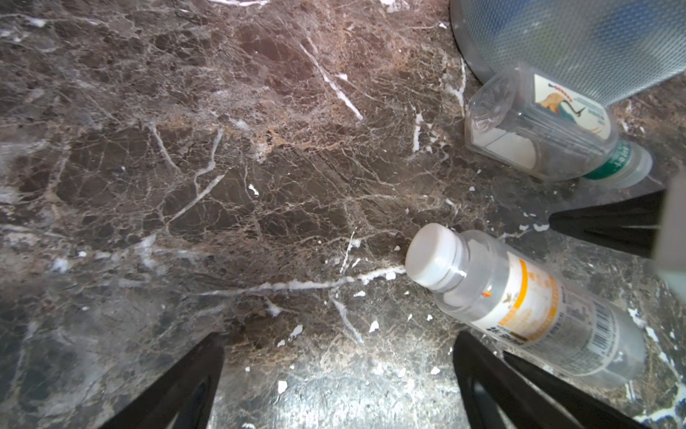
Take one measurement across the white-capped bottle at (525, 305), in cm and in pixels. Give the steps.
True size ≈ 4.8 cm
Endpoints: (506, 342), (545, 270)
Apparent size = √((545 − 506)² + (342 − 270)²) = 82 px
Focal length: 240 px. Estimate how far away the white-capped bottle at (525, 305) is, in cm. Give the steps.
Depth = focal length × true size ÷ apparent size = 240 × 4.8 ÷ 82 = 14.0 cm
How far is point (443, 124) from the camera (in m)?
0.231
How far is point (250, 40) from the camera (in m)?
0.204
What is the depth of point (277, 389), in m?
0.150
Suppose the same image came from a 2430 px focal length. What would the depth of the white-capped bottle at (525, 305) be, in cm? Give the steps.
Depth = focal length × true size ÷ apparent size = 2430 × 4.8 ÷ 82 = 142.2 cm
